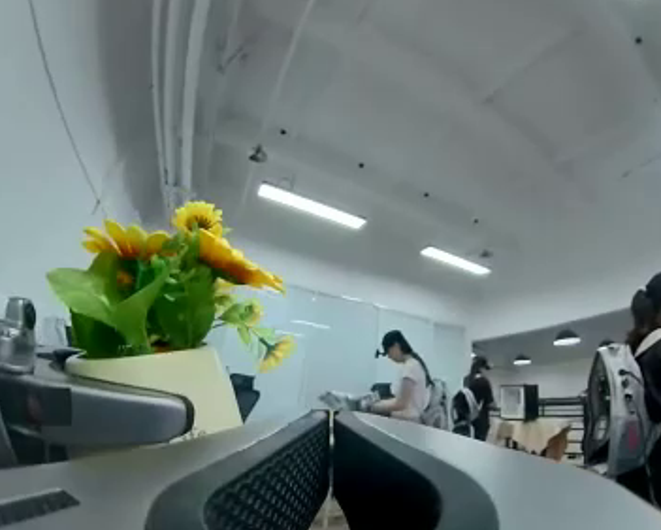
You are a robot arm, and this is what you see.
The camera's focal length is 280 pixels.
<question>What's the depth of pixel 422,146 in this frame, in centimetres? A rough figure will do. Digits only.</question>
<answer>299</answer>
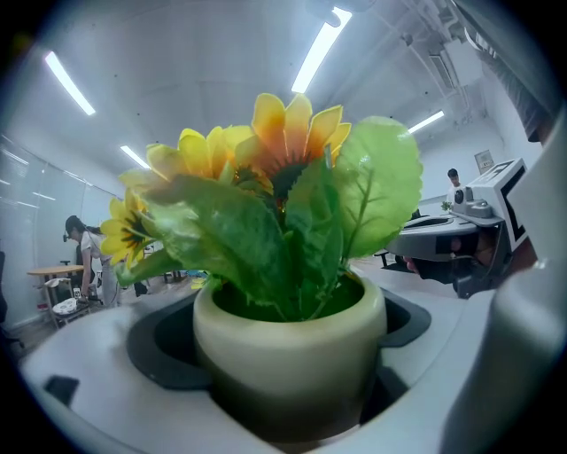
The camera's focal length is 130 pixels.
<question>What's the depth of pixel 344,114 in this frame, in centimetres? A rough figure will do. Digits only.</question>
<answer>236</answer>
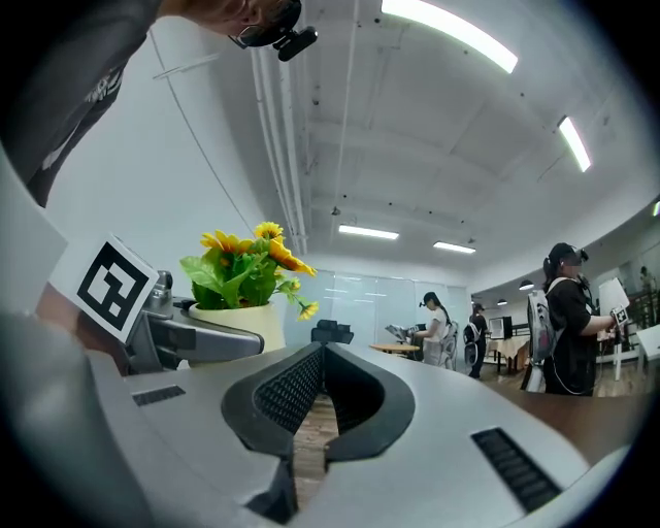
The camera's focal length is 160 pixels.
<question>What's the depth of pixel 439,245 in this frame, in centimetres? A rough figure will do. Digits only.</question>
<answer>290</answer>
